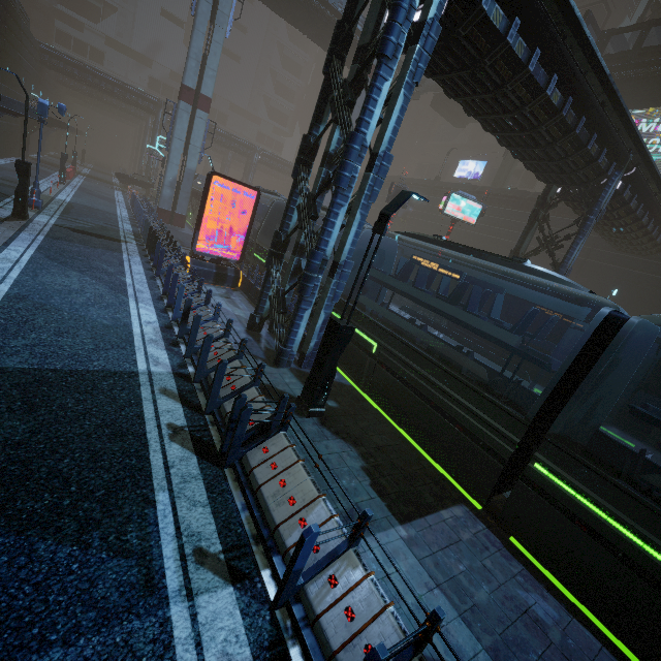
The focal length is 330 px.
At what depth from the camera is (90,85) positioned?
134 ft

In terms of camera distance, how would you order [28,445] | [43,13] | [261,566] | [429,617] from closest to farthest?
[429,617]
[261,566]
[28,445]
[43,13]

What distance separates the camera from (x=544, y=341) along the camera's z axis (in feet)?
28.8

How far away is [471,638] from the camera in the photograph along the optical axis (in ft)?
14.8

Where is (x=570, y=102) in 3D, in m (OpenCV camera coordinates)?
(8.31, -7.88, 11.44)

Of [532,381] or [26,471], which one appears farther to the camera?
[532,381]

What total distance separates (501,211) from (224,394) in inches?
1369

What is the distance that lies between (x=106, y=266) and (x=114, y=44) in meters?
88.9

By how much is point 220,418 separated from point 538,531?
6.63 metres

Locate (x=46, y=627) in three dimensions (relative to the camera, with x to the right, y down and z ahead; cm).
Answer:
(-273, 286, 318)

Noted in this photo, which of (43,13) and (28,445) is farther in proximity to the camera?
(43,13)

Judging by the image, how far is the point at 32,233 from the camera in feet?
44.8

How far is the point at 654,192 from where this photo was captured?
699 inches

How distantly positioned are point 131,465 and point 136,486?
1.47ft

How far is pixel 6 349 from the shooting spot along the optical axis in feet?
21.7

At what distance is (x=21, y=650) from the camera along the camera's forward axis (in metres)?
2.99

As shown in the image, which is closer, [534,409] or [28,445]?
[28,445]

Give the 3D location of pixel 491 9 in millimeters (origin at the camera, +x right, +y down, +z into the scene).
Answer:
(4168, -8323, 8578)

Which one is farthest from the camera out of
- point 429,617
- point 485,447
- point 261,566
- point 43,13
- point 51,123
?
point 43,13

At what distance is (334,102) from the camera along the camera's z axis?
30.1 feet

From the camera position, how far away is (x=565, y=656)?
15.5 ft

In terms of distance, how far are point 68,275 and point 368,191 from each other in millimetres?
10183

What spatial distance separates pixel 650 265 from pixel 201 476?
3174cm
